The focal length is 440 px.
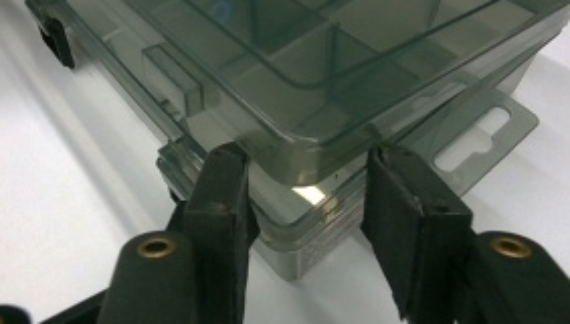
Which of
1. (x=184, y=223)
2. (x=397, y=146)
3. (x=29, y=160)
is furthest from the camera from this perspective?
(x=29, y=160)

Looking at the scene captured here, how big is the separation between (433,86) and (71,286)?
0.13m

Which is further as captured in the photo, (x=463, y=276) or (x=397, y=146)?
(x=397, y=146)

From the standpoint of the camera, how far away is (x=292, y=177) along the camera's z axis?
0.293 feet

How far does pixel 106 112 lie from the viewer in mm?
185

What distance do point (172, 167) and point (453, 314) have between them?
74mm

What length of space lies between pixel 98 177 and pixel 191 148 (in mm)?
78

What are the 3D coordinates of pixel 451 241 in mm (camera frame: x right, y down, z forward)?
(27, 13, 73)

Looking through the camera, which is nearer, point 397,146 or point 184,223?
point 184,223

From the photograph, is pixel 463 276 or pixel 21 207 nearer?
pixel 463 276

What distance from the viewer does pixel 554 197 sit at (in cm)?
15.5

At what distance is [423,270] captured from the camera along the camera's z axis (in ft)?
0.24

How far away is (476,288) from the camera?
2.66 inches

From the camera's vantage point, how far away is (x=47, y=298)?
0.14 metres

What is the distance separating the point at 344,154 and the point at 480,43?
0.07 meters

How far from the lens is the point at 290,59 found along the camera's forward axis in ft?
0.41

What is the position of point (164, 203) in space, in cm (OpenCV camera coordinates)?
(-4.4, 1.5, 15.8)

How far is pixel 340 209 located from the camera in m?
0.10

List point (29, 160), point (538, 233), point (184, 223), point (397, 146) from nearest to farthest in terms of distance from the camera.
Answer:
point (184, 223) → point (397, 146) → point (538, 233) → point (29, 160)

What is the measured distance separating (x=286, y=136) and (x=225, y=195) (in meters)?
0.02

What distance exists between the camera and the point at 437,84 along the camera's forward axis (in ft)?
0.34

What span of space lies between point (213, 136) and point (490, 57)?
0.09 metres

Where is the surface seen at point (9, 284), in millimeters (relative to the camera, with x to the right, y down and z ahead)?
(-91, 41, 143)
